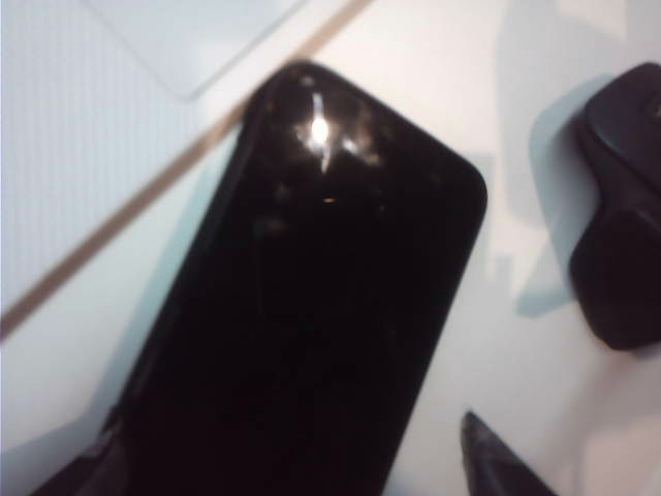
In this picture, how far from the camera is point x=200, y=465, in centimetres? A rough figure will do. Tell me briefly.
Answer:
Point x=200, y=465 sits 12 centimetres from the camera.
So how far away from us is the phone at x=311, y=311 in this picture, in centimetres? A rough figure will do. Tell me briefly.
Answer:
The phone at x=311, y=311 is at a depth of 13 centimetres.
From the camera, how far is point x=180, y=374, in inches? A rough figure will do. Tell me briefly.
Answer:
The camera sees point x=180, y=374 at a depth of 5 inches.
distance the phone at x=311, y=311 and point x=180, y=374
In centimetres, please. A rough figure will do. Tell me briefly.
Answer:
Straight-line distance, the phone at x=311, y=311 to point x=180, y=374: 4 centimetres.
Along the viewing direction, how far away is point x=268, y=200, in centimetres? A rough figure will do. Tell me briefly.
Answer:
The distance between the lens and point x=268, y=200 is 12 centimetres.
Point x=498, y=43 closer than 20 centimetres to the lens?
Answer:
Yes.
